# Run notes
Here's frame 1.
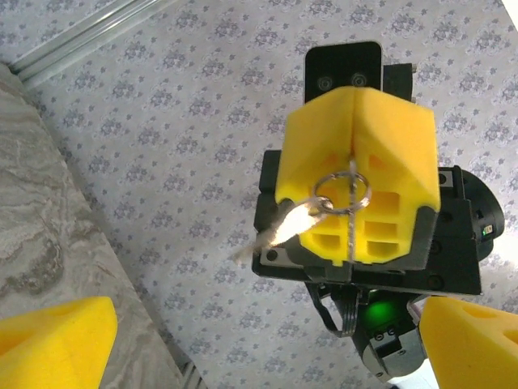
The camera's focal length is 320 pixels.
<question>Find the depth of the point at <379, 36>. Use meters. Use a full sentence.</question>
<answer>Looking through the camera, the point at <379, 36> is about 0.662 m away.</answer>
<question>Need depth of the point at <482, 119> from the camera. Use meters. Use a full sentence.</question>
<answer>The photo places the point at <482, 119> at a depth of 0.661 m.</answer>
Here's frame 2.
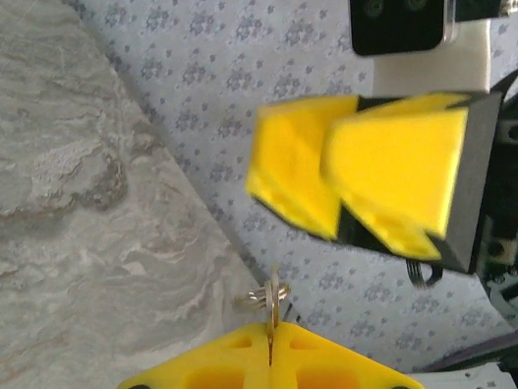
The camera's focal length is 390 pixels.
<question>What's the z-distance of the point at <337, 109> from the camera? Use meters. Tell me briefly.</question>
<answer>The point at <337, 109> sits 0.141 m from the camera.</answer>
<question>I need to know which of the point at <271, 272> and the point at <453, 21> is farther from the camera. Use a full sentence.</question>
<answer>Of the point at <271, 272> and the point at <453, 21>, the one sitting further away is the point at <271, 272>.</answer>
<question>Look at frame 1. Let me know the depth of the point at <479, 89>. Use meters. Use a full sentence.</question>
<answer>The distance between the lens and the point at <479, 89> is 0.658 m.</answer>
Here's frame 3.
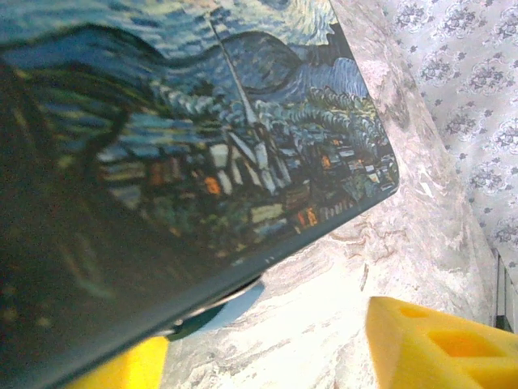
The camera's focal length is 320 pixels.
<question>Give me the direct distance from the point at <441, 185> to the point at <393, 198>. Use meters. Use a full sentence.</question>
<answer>A straight line from the point at <441, 185> to the point at <393, 198> would be 0.208 m long.</answer>
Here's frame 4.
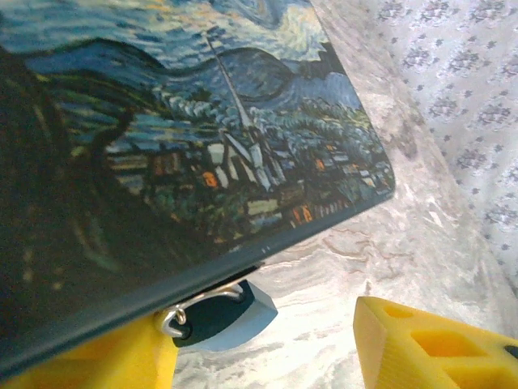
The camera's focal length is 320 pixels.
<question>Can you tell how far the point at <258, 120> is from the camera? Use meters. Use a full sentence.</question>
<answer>From the look of it, the point at <258, 120> is 0.073 m from the camera.</answer>
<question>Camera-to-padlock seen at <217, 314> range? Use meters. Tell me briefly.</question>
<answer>The depth of the padlock seen at <217, 314> is 0.078 m.</answer>
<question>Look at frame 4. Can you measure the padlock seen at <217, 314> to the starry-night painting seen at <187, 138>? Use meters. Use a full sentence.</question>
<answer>The padlock seen at <217, 314> and the starry-night painting seen at <187, 138> are 0.044 m apart.</answer>
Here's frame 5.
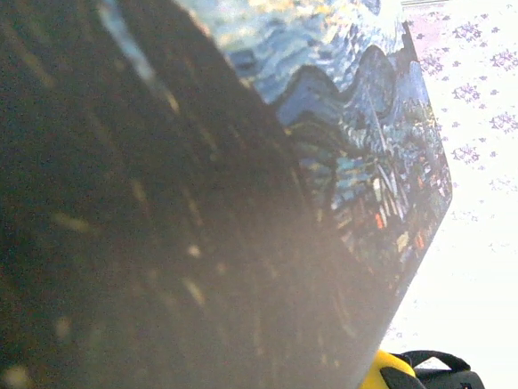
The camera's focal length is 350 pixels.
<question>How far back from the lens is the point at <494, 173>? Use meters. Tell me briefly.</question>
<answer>The point at <494, 173> sits 0.656 m from the camera.</answer>
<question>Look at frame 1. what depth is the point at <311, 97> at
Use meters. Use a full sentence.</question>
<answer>The distance from the camera to the point at <311, 97> is 0.176 m.</answer>
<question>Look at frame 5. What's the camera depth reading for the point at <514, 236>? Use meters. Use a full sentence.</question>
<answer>The distance from the camera to the point at <514, 236> is 0.646 m.</answer>
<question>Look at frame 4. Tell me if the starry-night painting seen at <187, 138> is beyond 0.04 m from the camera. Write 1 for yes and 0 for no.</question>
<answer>1</answer>
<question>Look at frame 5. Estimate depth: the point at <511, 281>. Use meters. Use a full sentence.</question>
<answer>The photo places the point at <511, 281> at a depth of 0.645 m.</answer>
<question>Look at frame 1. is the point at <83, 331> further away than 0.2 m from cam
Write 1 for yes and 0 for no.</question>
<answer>0</answer>
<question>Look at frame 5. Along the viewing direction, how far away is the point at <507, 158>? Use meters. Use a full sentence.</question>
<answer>Measured from the camera, the point at <507, 158> is 0.652 m away.</answer>
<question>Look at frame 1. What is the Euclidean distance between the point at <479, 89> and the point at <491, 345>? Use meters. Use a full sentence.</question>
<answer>The point at <491, 345> lies at a distance from the point at <479, 89> of about 0.761 m.</answer>
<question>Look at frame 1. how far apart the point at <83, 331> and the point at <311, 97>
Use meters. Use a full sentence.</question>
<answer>The estimated distance from the point at <311, 97> to the point at <83, 331> is 0.150 m.</answer>
